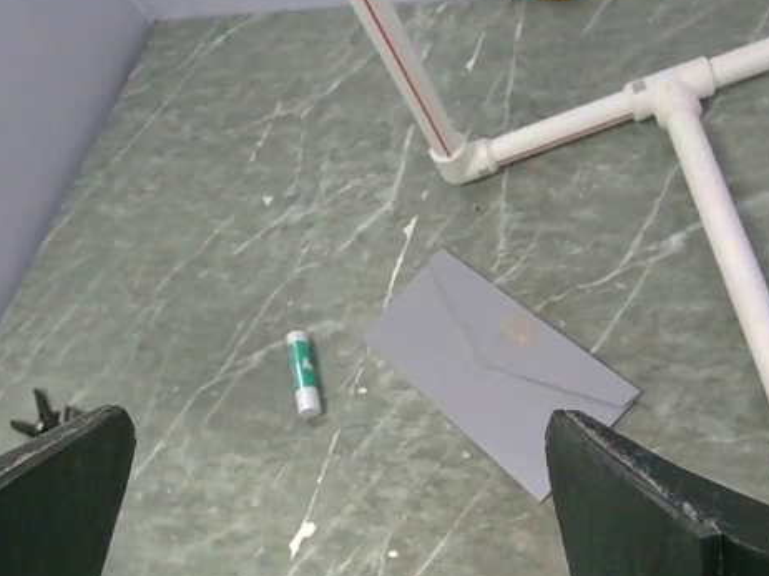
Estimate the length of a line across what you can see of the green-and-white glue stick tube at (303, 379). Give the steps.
Actual size ~ 8.4 cm
Opposite edges: (296, 330), (310, 417)
Size in pixels = sqrt((310 - 296)**2 + (417 - 330)**2) = 88 px
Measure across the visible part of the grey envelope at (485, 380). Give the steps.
Actual size ~ 11.0 cm
Opposite edges: (450, 419), (541, 320)
Size in pixels = sqrt((541 - 450)**2 + (419 - 320)**2) = 134 px
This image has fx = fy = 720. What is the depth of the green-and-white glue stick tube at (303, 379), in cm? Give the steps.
Depth = focal length * actual size / size in pixels = 720 * 8.4 / 88 = 68.7 cm
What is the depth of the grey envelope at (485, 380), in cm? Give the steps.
Depth = focal length * actual size / size in pixels = 720 * 11.0 / 134 = 59.1 cm
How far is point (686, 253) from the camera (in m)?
0.563
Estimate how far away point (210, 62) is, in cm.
91.9
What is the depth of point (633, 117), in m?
0.624
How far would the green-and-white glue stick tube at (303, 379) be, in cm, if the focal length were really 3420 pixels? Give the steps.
Depth = focal length * actual size / size in pixels = 3420 * 8.4 / 88 = 326.5 cm
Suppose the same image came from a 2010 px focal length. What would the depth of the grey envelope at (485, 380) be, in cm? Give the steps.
Depth = focal length * actual size / size in pixels = 2010 * 11.0 / 134 = 165.0 cm
